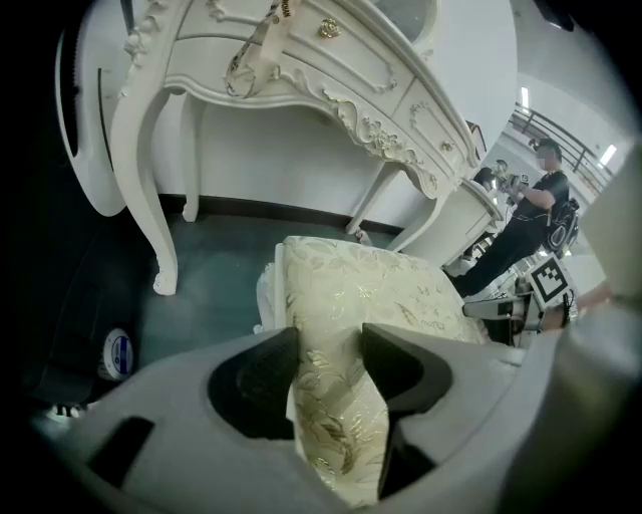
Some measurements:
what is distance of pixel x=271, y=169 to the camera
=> Roughly 620 mm.
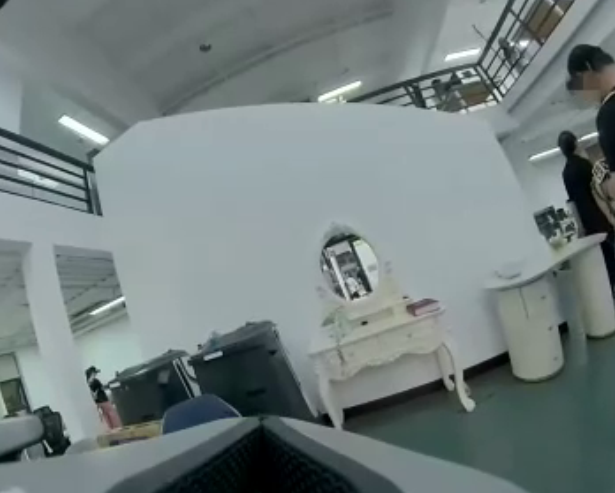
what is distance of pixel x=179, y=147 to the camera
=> Roughly 2580 mm.
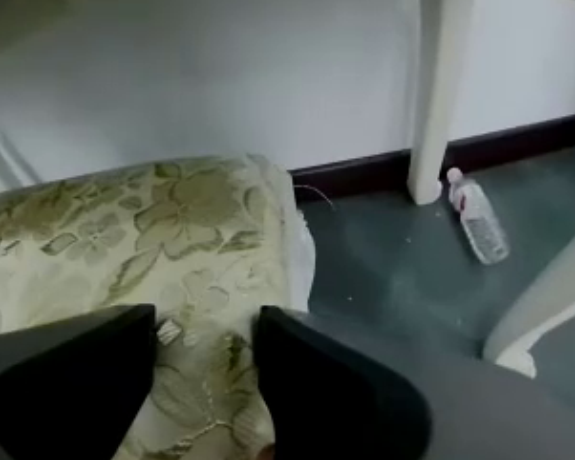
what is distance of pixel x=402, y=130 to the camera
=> Roughly 578 mm.
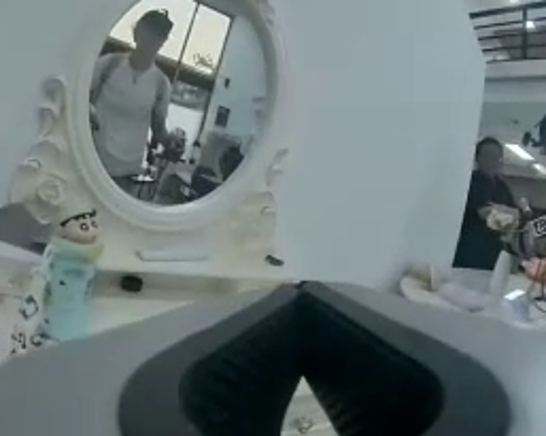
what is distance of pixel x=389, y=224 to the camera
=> Roughly 1278 mm.
